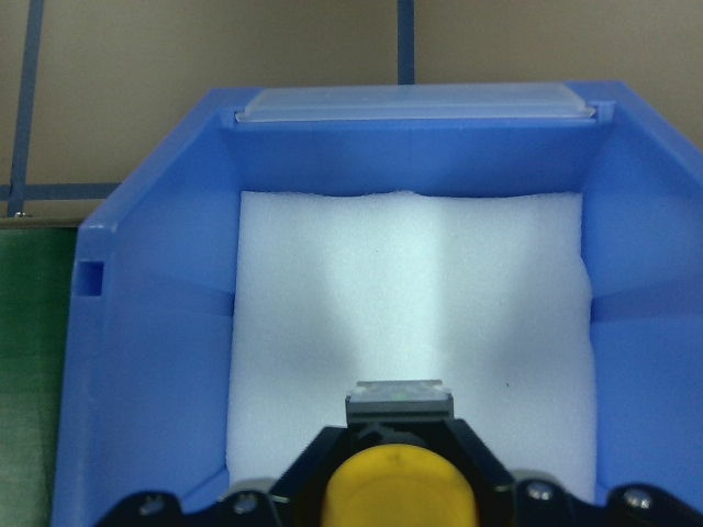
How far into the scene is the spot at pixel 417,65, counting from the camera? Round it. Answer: About 29 centimeters.
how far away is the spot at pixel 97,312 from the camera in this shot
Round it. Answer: The camera is 15 centimeters from the spot at pixel 97,312.
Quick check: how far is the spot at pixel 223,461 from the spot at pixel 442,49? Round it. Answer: It's about 25 centimeters.
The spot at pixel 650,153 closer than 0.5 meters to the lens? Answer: yes
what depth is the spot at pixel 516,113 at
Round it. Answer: About 22 centimeters.
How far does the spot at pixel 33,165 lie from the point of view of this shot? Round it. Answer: That's 31 centimeters.
